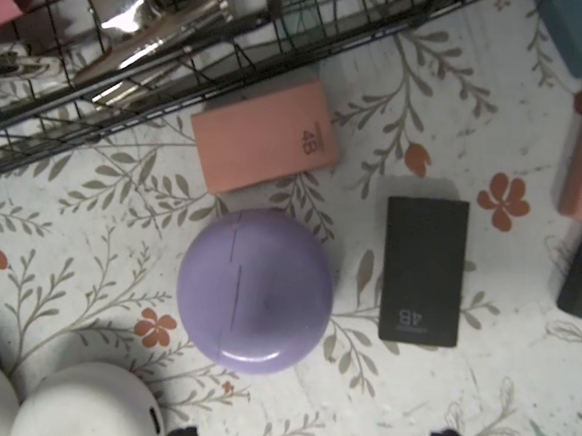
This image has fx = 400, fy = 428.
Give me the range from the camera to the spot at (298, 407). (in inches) approx. 5.6in
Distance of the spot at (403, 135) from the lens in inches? approx. 5.1in
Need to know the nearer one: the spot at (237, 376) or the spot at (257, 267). the spot at (257, 267)
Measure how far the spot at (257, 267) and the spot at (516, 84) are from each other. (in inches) approx. 3.9in
